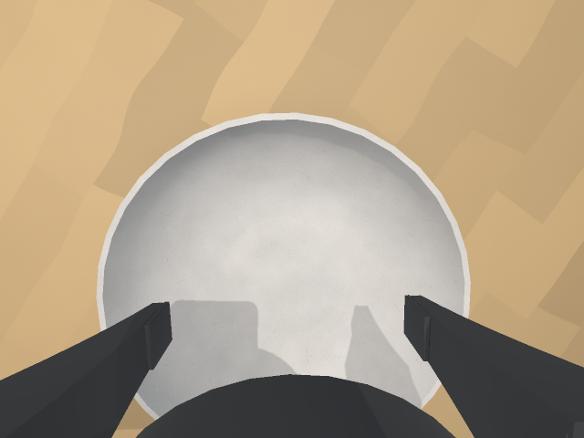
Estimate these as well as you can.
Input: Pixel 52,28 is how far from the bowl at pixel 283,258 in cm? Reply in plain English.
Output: In the real scene, the bowl at pixel 283,258 and pixel 52,28 are separated by 18.5 centimetres, point to point.
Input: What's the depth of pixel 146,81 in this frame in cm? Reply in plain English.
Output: Along the camera's viewing axis, pixel 146,81 is 20.6 centimetres out.
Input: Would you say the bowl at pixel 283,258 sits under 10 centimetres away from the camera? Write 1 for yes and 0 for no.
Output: 0
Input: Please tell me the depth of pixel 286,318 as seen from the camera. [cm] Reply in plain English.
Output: In this image, the depth of pixel 286,318 is roughly 22.8 centimetres.
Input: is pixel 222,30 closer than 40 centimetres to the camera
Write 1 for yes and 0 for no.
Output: 1
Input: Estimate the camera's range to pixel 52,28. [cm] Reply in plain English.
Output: Pixel 52,28 has a depth from the camera of 20.0 centimetres.
